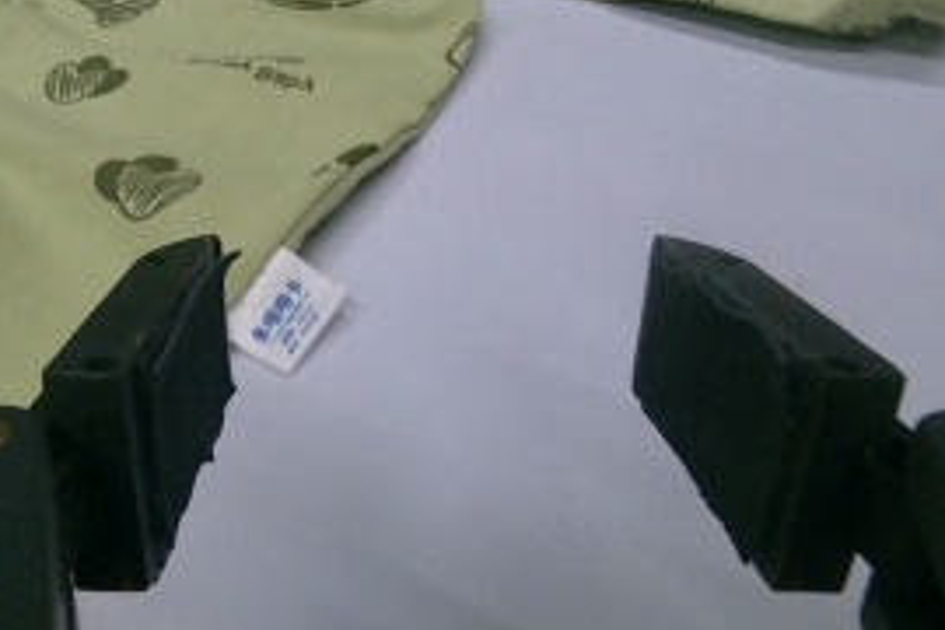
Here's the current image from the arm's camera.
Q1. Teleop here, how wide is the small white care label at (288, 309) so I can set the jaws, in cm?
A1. 2.1cm

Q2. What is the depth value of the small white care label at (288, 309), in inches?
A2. 7.1in

